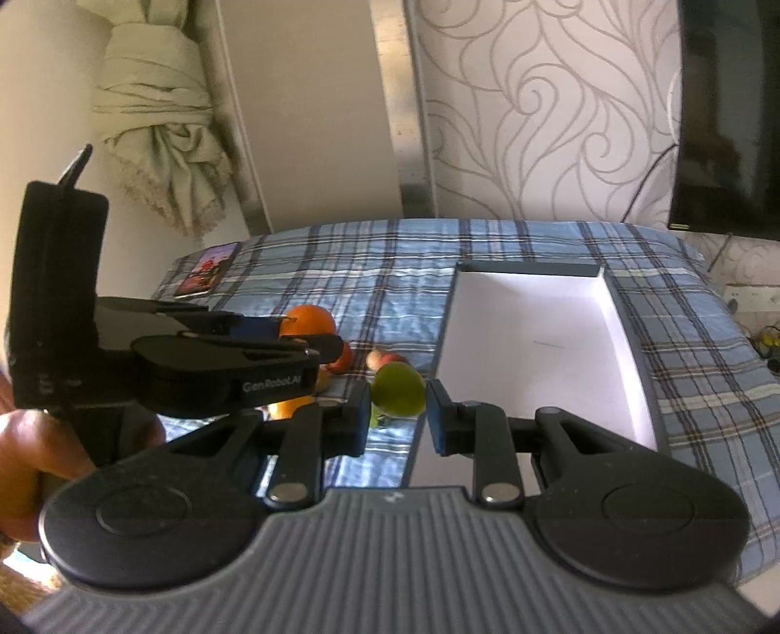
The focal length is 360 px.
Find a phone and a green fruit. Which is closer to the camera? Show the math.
Phone: pixel (215, 260), depth ≈ 58.0 cm
Green fruit: pixel (399, 386), depth ≈ 14.4 cm
Comparison: 14.4 < 58.0
Closer to the camera: green fruit
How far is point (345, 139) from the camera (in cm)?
58.1
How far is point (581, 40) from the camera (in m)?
0.433
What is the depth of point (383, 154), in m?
0.587
